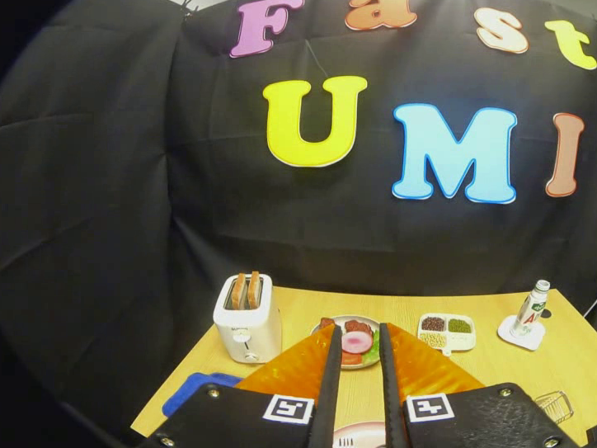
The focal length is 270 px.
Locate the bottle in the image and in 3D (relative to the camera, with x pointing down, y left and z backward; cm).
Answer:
[531, 308], at (25.4, -56.2, -45.7)

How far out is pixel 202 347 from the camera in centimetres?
61.0

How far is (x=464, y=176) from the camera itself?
24.51 inches

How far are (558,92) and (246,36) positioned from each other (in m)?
0.992

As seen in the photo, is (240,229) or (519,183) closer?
(519,183)

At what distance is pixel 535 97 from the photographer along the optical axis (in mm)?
457

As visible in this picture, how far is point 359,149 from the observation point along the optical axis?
68.4 cm

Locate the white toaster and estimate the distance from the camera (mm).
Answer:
[249, 318], 494 mm

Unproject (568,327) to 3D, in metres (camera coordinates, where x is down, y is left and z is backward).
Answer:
(0.397, -0.812, -0.463)

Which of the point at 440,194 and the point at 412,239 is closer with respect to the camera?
the point at 440,194

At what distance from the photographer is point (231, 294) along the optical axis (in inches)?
22.94

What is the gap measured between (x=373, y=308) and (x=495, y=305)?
42.2 cm

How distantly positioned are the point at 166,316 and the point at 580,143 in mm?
1612

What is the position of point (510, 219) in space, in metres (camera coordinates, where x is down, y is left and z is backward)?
(-0.013, -0.622, -0.623)

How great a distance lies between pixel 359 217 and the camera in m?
0.757

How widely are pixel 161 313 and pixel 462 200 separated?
3.679 feet

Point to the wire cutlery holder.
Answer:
(555, 406)

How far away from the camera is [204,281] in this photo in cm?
101.3

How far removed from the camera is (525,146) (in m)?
0.527

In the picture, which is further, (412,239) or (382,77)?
(412,239)
